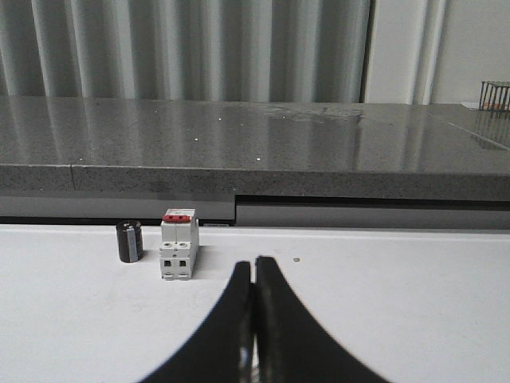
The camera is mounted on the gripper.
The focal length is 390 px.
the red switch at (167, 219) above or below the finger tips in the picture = above
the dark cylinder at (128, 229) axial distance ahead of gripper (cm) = 33
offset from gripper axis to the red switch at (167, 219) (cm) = left: 10, down: 12
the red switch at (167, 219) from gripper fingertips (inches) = 13
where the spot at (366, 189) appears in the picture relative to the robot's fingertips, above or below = above
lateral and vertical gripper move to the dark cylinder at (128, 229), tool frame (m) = left: 0.15, down: 0.15
